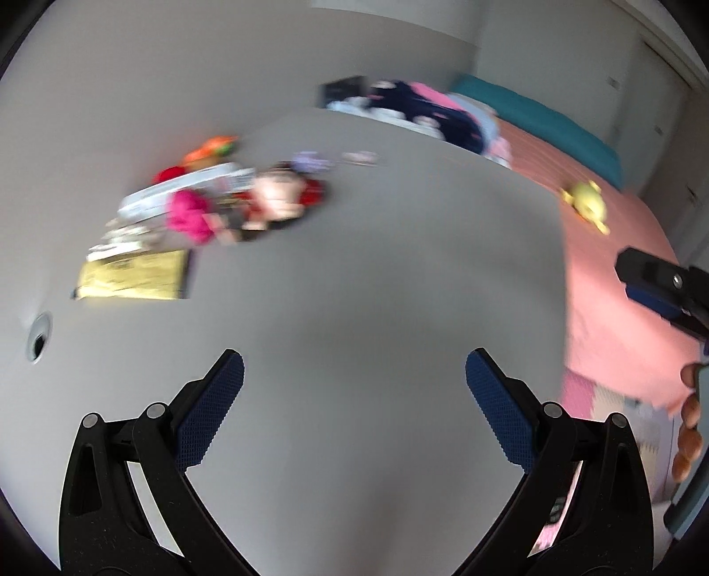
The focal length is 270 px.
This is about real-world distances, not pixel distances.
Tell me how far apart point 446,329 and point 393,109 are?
552mm

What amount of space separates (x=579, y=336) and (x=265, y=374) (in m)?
1.061

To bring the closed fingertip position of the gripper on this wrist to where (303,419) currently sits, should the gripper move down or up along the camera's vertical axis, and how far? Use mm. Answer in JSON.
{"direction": "down", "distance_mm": 47}

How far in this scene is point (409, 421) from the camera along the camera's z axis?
152mm

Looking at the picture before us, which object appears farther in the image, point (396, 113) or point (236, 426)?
point (396, 113)

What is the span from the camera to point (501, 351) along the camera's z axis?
0.591ft

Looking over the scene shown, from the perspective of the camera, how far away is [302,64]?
368 millimetres

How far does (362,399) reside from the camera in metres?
0.160

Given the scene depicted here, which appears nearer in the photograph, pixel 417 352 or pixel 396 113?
pixel 417 352

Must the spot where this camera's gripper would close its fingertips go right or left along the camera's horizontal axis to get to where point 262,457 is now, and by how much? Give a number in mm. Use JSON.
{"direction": "left", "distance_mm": 56}

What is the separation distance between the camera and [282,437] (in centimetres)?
14.2

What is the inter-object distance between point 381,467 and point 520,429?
0.341 feet

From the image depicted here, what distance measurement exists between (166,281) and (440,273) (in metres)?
0.228

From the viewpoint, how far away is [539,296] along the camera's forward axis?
21.2 centimetres

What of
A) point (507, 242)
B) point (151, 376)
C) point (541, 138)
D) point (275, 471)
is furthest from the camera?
point (541, 138)

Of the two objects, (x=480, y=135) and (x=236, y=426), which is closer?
(x=236, y=426)

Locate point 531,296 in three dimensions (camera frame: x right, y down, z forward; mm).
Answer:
(159, 11, 212)

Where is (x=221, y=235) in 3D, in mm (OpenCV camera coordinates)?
(-126, -46, 230)

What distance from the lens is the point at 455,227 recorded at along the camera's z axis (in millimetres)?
254

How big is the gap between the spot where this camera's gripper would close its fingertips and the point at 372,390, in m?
0.047

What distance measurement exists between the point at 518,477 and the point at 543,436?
4.90 inches

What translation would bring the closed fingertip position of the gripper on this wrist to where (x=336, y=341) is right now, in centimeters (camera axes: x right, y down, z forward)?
(-1.3, 0.3, 5.0)

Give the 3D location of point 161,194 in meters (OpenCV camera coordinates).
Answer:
(-0.207, -0.096, 0.223)

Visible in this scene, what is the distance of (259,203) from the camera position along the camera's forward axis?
20.3 centimetres

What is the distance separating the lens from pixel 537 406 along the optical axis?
0.065 metres

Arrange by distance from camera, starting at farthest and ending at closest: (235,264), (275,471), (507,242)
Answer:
(507,242) → (235,264) → (275,471)

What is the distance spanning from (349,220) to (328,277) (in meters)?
0.067
